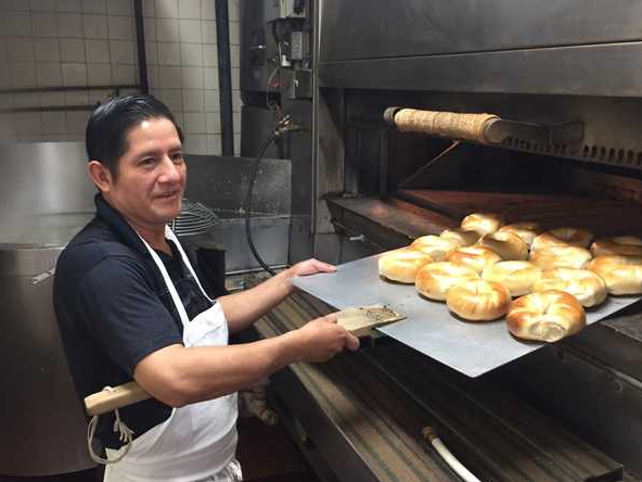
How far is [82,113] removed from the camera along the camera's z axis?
144 inches

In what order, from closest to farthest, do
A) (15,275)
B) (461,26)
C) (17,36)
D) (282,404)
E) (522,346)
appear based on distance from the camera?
1. (522,346)
2. (461,26)
3. (282,404)
4. (15,275)
5. (17,36)

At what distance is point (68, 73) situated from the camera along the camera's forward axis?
140 inches

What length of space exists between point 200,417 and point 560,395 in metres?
0.75

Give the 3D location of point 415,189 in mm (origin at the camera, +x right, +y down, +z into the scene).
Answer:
(329, -178, 2085)

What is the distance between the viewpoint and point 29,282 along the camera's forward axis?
6.60 ft

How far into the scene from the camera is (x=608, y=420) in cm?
104

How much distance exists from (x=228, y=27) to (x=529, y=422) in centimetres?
316

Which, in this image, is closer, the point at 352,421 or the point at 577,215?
the point at 352,421

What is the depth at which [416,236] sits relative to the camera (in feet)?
5.10

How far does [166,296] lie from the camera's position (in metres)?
1.26

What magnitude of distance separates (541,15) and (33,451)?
2162mm

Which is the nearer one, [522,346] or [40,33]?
[522,346]

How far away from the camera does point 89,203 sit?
9.19 ft

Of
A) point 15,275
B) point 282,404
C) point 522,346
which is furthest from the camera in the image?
point 15,275

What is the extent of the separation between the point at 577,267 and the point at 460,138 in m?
0.37

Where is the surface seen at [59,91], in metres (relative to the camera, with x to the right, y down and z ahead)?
(-1.54, -0.88, 3.55)

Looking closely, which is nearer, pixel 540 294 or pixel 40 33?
pixel 540 294

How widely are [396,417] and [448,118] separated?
616 millimetres

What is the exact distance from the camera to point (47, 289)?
6.69 ft

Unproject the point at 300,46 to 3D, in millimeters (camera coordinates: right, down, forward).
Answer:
(-65, -633, 1969)

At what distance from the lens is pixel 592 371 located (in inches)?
41.4

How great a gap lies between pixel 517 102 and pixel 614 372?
23.3 inches
